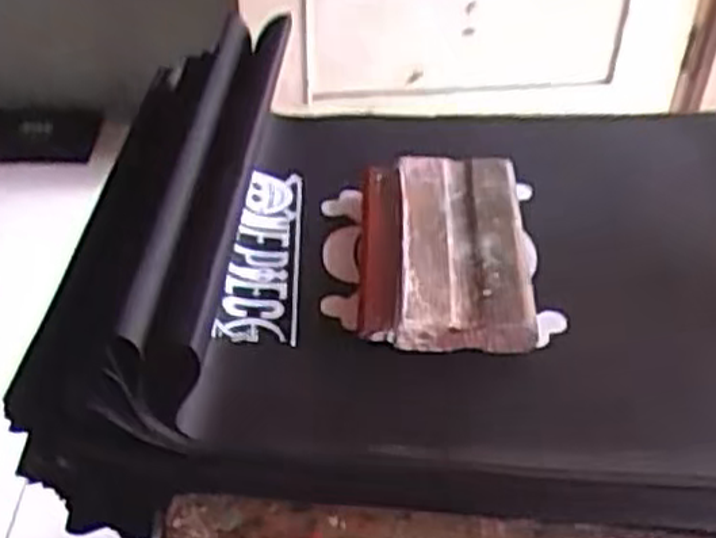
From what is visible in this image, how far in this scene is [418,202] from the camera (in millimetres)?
677

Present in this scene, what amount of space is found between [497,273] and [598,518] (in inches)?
6.78

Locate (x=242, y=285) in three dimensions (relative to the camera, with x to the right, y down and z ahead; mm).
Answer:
(-81, 11, 646)

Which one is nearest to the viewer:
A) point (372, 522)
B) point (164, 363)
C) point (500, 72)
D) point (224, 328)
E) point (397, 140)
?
point (164, 363)

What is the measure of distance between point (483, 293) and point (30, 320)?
1456 mm

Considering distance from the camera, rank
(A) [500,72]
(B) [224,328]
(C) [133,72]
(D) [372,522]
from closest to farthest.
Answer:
1. (D) [372,522]
2. (B) [224,328]
3. (C) [133,72]
4. (A) [500,72]

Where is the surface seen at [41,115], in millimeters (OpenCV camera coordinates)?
(-703, -340, 2022)

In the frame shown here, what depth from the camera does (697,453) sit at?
525 millimetres

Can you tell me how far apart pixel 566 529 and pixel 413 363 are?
13.5cm

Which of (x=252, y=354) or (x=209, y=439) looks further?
(x=252, y=354)

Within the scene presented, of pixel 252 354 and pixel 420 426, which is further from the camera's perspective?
pixel 252 354

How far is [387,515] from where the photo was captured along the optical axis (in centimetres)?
55.5

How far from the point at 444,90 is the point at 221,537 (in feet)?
4.623

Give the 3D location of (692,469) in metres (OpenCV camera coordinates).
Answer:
(0.184, 0.110, 0.523)

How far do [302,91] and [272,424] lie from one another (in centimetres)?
146.9

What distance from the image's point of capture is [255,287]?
0.649 metres

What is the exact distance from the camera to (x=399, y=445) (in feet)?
1.746

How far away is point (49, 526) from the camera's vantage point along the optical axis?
118.0 centimetres

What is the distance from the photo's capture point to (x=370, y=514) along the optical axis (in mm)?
558

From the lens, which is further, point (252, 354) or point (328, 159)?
point (328, 159)

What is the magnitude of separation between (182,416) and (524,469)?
0.201 metres

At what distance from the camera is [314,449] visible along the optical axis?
0.534 m

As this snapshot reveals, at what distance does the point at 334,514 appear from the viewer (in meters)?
0.554
